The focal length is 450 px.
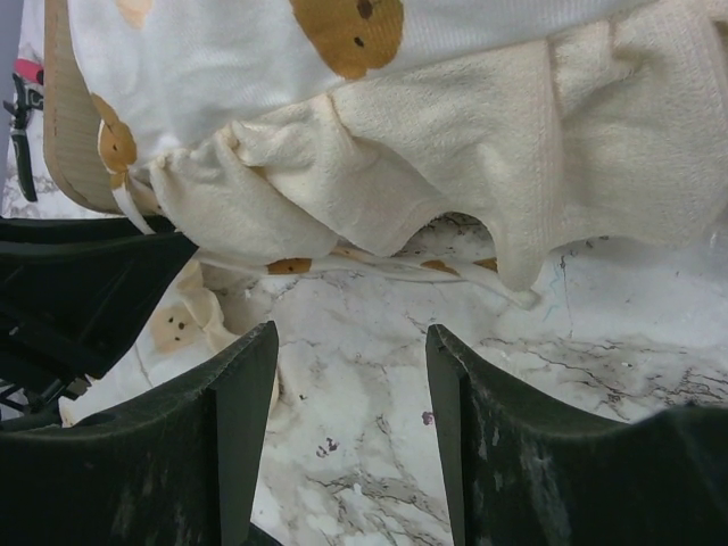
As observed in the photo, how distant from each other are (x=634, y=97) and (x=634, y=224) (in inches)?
1.86

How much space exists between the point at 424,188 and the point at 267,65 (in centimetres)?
7.5

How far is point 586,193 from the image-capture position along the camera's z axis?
15.0cm

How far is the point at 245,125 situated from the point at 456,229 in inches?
5.54

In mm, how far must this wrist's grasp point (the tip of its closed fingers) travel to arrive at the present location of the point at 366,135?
68

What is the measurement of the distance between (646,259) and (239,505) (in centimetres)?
20.9

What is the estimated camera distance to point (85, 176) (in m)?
0.230

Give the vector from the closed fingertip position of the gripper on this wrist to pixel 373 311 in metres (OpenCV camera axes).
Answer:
(0.010, 0.004, 0.146)

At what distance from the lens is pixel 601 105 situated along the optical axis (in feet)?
0.396

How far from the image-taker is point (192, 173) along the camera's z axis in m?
0.202

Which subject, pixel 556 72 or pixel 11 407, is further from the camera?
pixel 11 407

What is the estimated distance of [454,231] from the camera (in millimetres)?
266

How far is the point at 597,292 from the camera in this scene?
0.226 meters

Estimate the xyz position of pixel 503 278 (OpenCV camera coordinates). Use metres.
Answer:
(0.055, 0.001, 0.179)

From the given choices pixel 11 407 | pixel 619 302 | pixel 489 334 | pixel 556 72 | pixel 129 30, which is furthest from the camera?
pixel 11 407

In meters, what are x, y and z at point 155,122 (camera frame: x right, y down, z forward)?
(-0.091, -0.066, 0.190)

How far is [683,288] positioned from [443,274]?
12.1cm

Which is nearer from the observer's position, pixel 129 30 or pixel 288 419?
pixel 129 30

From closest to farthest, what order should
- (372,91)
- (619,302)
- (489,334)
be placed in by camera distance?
(372,91)
(619,302)
(489,334)

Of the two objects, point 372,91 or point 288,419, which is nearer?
point 372,91

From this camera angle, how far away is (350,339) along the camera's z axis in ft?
0.998

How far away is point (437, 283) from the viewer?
0.892 ft

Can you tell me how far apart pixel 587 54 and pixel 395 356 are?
0.209 m

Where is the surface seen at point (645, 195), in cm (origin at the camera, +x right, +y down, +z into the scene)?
(8.5, -2.5, 13.5)

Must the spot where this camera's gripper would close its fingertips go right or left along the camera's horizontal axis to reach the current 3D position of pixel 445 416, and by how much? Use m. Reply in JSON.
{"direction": "right", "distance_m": 0.026}

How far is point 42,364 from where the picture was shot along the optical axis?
0.198 metres

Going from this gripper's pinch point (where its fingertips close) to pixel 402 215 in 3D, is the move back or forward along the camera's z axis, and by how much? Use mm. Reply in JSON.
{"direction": "forward", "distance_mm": 47}
